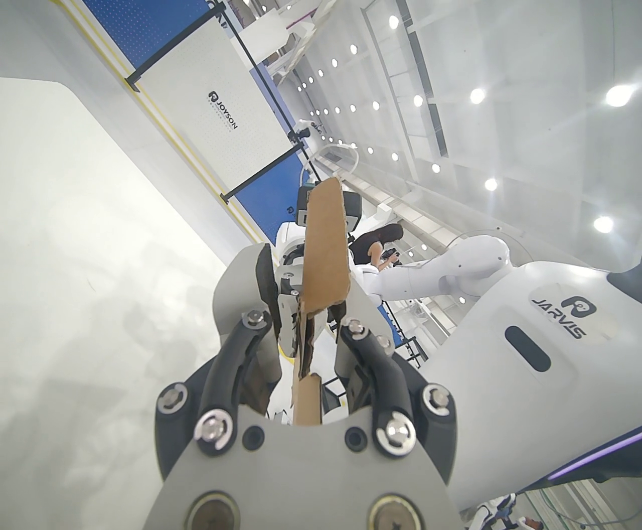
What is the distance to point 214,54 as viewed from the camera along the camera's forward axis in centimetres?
213.9

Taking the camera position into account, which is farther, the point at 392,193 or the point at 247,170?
the point at 392,193

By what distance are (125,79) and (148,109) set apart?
1.011 feet

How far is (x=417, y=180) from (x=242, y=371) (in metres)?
7.16

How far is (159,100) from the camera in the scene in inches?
90.68

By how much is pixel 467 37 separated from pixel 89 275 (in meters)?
5.54

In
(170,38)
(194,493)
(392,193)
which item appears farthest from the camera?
(392,193)

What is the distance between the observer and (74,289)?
26.7 centimetres

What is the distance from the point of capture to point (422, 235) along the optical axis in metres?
6.41

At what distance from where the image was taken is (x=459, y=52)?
365.1 cm

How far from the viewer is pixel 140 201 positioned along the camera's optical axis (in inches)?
18.73

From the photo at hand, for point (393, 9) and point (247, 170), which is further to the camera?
point (393, 9)

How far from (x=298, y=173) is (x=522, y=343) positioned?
9.566ft

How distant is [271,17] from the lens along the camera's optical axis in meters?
4.13

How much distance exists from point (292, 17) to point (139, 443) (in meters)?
6.53

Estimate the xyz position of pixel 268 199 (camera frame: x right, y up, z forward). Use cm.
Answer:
(-49.5, 88.9, 303.0)

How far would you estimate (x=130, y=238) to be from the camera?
398mm

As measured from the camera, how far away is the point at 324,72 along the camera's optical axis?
21.184ft

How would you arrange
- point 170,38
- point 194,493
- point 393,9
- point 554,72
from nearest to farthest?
point 194,493, point 170,38, point 554,72, point 393,9

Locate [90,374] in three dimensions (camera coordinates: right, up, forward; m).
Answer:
(-0.228, -0.110, 0.237)

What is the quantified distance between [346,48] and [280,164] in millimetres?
4915

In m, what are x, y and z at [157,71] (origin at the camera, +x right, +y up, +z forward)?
(-1.441, 1.906, 2.159)

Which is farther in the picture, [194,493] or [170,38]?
[170,38]
